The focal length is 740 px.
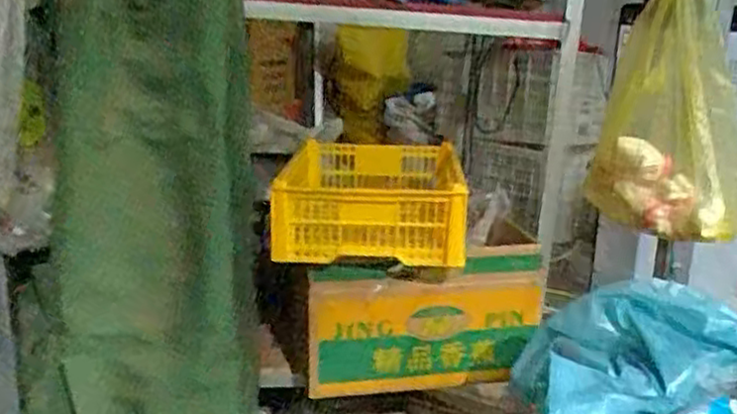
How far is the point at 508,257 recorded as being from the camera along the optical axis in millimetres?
1310

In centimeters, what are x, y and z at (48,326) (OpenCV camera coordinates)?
(-54.0, 20.1, 124.2)

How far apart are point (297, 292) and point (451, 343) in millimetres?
292

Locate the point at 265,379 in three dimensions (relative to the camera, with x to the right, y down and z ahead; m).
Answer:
(-0.201, 0.339, 1.447)

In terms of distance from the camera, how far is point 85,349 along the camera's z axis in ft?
4.026

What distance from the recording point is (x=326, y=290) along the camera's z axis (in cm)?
129.6

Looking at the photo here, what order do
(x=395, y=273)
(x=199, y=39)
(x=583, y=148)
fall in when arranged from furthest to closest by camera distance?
(x=583, y=148) > (x=395, y=273) > (x=199, y=39)

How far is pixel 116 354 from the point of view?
123.5cm

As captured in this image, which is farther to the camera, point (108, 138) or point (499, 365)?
point (499, 365)

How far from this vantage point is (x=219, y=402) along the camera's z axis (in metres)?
1.253

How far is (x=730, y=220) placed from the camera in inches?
45.94

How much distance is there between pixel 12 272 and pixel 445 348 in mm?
762

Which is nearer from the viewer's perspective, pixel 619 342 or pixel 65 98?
pixel 619 342

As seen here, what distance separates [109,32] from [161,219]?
0.312 m

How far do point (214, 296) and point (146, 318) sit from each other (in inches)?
4.65

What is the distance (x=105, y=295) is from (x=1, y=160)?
0.271 meters

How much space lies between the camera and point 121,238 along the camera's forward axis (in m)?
1.236

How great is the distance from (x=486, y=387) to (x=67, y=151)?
1.032 m

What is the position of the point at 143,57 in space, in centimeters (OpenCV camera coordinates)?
(-36.2, -23.9, 118.3)

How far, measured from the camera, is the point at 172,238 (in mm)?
1241

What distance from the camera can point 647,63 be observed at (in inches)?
49.92

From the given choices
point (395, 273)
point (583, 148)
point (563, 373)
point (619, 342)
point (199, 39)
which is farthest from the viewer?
point (583, 148)

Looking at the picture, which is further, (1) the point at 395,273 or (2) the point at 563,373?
(1) the point at 395,273
